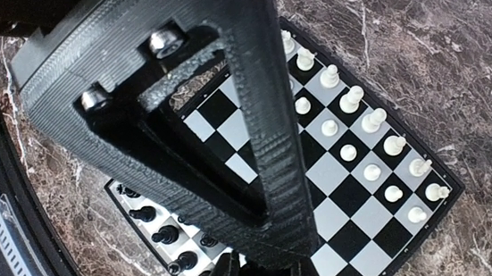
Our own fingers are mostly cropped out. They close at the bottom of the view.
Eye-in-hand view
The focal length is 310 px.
find the forward offset of the small black pawn at (146,213) from the fingertips along the approach axis
A: 265 mm B: 149 mm
B: 149 mm
find the forward offset of the board at (366,231) from the fingertips along the approach axis
A: 200 mm B: 307 mm C: 469 mm D: 131 mm
D: 131 mm
Side of the small black pawn at (146,213) with respect to the end effector: left or right?
A: right B: left
B: left
